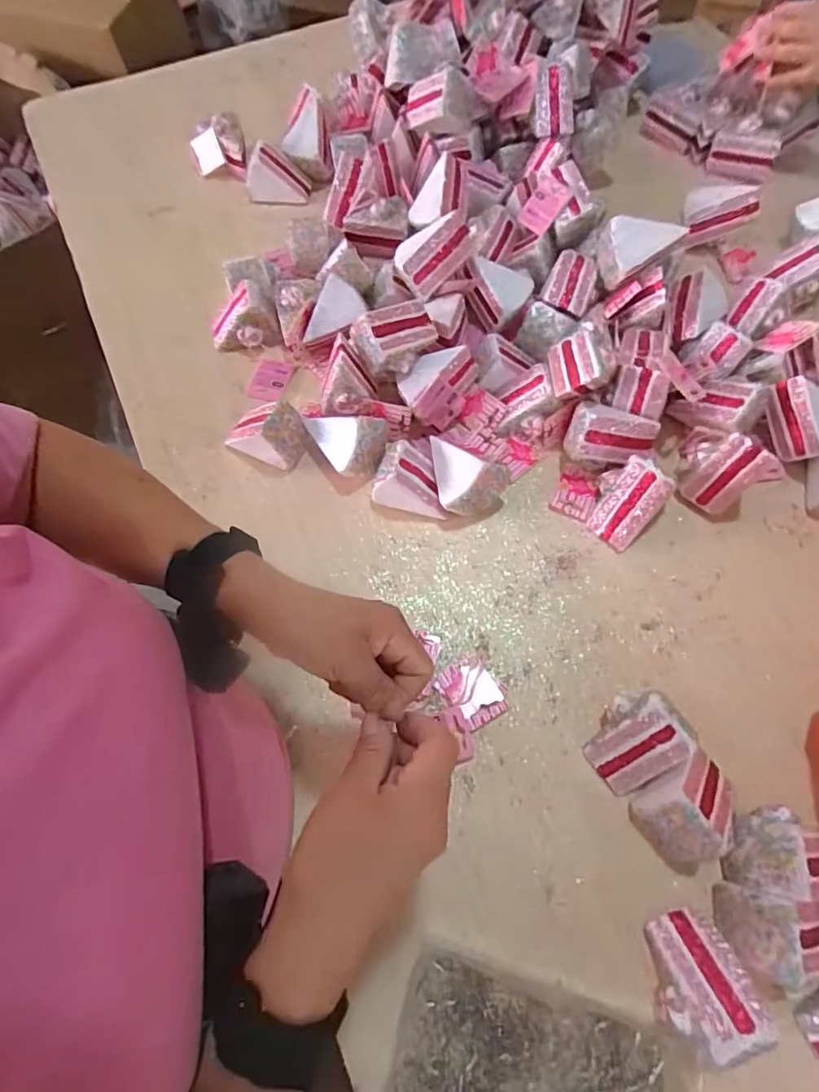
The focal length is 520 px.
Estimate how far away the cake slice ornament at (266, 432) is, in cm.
60.0
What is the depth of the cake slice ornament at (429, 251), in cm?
63.3
